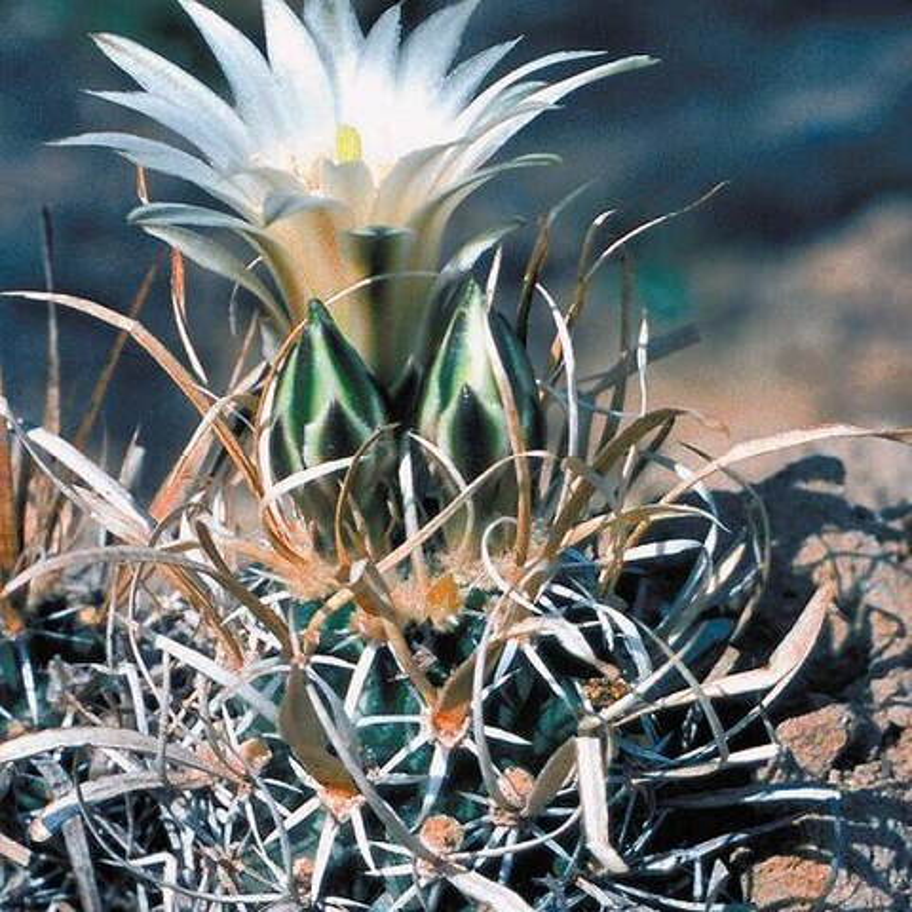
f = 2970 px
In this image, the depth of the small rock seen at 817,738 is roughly 28.8 centimetres.
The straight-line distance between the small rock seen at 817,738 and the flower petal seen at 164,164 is 8.6 centimetres.
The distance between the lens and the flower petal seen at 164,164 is 25.7 centimetres.
